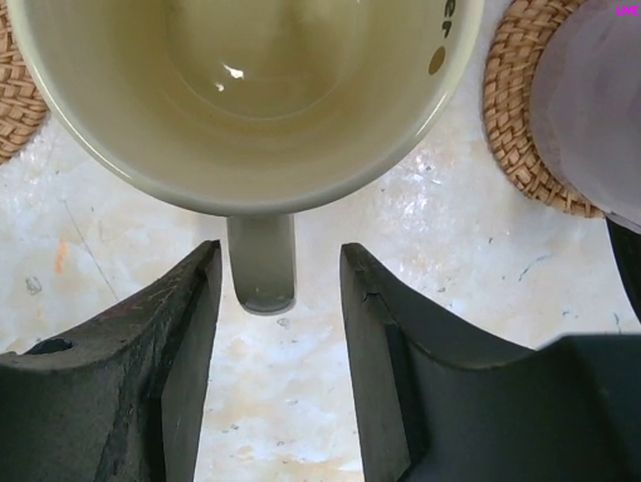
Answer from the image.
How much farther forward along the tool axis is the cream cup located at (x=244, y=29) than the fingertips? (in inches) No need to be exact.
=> 3 inches
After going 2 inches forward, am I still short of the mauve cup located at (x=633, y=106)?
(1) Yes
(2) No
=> (2) No
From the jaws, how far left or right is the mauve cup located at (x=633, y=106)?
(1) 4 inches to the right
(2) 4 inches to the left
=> (1) 4 inches to the right
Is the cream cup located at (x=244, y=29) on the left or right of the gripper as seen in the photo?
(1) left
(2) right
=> (1) left
